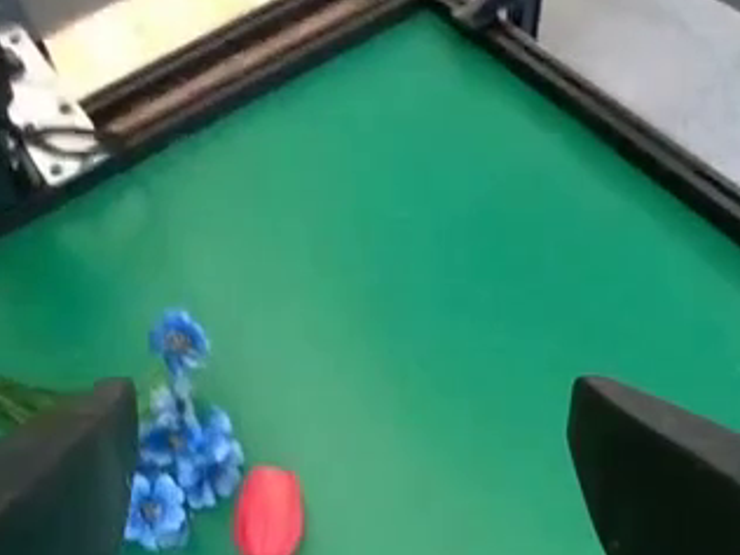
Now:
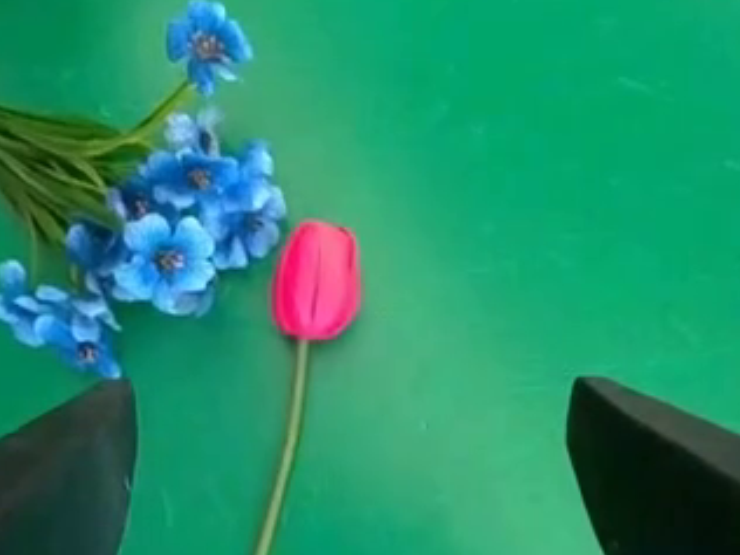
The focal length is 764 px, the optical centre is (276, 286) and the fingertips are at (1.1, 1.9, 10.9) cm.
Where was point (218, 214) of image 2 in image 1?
[190, 466]
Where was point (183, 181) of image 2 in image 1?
[163, 443]
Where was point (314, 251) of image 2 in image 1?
[265, 489]
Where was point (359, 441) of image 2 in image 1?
out of view
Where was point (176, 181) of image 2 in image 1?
[158, 443]
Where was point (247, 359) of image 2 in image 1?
out of view
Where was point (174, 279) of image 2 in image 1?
[155, 523]
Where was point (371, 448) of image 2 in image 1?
out of view
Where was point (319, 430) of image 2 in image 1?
out of view
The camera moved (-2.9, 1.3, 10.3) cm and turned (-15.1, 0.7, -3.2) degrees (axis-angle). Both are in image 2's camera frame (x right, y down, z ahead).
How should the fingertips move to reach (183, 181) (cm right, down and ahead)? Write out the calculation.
In image 1: (163, 443)
Lens distortion: small
With the camera's turn undone = (163, 443) rotated by (15.1, -0.7, 3.2) degrees = (153, 233)
Parallax in y = 233 - 181 = 52 px
Pixels from centre = 233 - 286 = -53 px
Depth = (focal length * move down - pixels from centre * move ahead) / parallax = (764 * 1.3 - (-53) * 10.3) / 52 = (993.2 - (-545.9)) / 52 = 1539.1 / 52 = 29.6 cm
Right of the camera = (x - centre x) * depth / focal length = (183 - 276) * 29.6 / 764 = -3.6 cm
Down from the camera = (y - centre y) * depth / focal length = (181 - 286) * 29.6 / 764 = -4.1 cm
Offset = (right, down, depth) - fingertips = (-3.6, -4.1, 29.6) - (1.1, 1.9, 10.9) = (-4.7, -6.0, 18.7) cm
Would closing now pinch that exact spot? no
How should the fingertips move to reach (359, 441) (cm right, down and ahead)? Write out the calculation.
In image 1: out of view, so can't triangulate
Depth: about 29.8 cm
Right of the camera = (x - centre x) * depth / focal length = (359 - 276) * 29.8 / 764 = 3.2 cm
Down from the camera = (y - centre y) * depth / focal length = (441 - 286) * 29.8 / 764 = 6.0 cm
Offset = (right, down, depth) - fingertips = (3.2, 6.0, 29.8) - (1.1, 1.9, 10.9) = (2.1, 4.1, 18.9) cm
Would closing now pinch that exact spot? no
